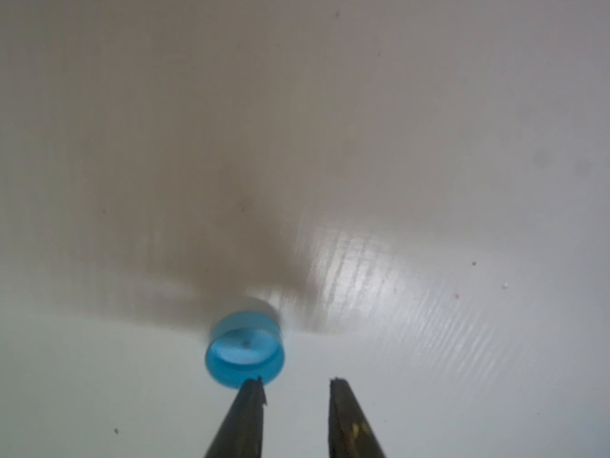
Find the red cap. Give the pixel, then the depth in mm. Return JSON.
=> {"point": null, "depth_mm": null}
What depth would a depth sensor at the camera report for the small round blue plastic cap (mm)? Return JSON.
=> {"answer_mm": 103}
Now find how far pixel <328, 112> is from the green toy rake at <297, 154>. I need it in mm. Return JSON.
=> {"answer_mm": null}
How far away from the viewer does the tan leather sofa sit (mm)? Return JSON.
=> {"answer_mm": null}
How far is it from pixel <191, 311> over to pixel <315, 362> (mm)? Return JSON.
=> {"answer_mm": 49}
